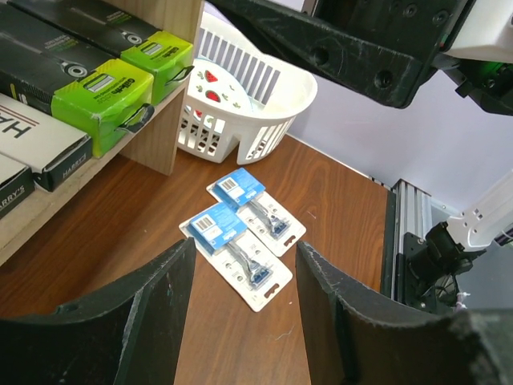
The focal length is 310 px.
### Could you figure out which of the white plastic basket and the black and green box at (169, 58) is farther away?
white plastic basket

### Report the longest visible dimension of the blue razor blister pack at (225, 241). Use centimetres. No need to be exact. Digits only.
19

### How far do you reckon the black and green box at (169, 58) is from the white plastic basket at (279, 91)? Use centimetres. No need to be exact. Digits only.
43

